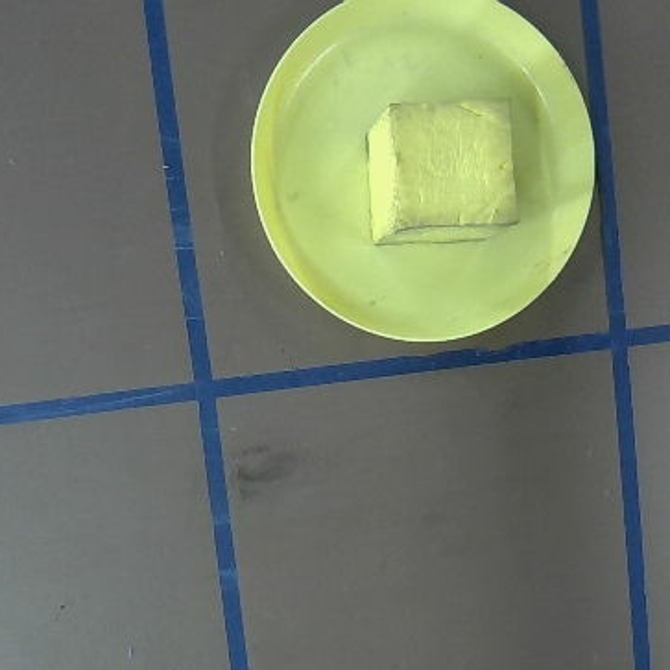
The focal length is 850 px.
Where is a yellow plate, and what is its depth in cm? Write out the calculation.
Position in the image: (370, 56)
Edge pixels: (251, 170), (593, 170)
Apparent span = 593 − 251 = 342 px
Physical span ≈ 18.3 cm
Depth = focal length × physical span / apparent span = 850 × 18.3 / 342 = 45.5 cm
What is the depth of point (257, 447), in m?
0.47
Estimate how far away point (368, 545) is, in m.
0.48
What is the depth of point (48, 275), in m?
0.45
